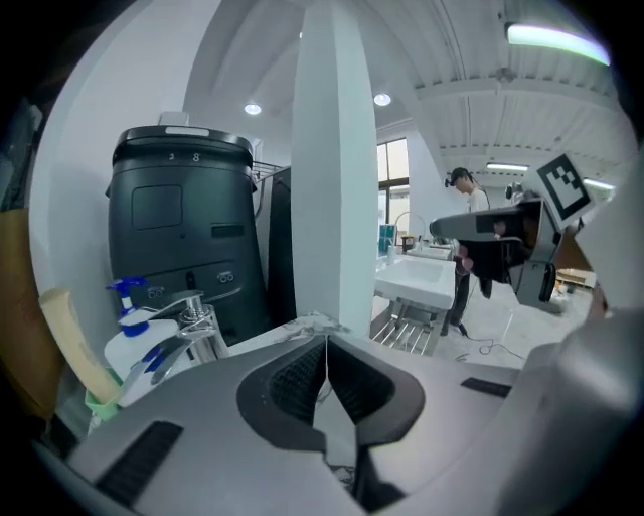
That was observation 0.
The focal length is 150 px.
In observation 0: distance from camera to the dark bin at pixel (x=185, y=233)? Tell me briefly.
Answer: Approximately 36.6 cm.
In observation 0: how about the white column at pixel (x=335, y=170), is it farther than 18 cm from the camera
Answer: Yep
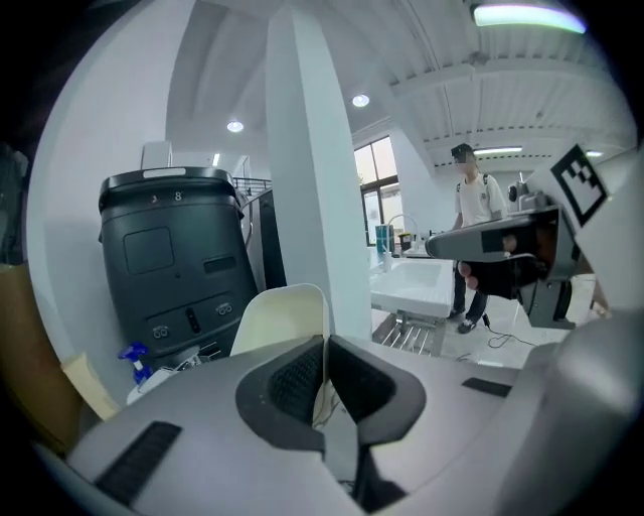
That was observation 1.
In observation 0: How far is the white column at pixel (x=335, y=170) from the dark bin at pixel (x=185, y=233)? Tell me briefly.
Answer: I get 47.4 cm.
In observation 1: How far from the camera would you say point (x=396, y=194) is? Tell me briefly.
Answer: Depth: 471.7 cm.
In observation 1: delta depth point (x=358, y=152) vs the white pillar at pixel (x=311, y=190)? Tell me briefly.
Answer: Around 458.9 cm, I think.
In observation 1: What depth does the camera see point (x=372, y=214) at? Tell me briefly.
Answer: It's roughly 541.7 cm from the lens.
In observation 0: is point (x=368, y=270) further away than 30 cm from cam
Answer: Yep
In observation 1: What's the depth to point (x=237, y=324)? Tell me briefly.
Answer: Its depth is about 51.2 cm.
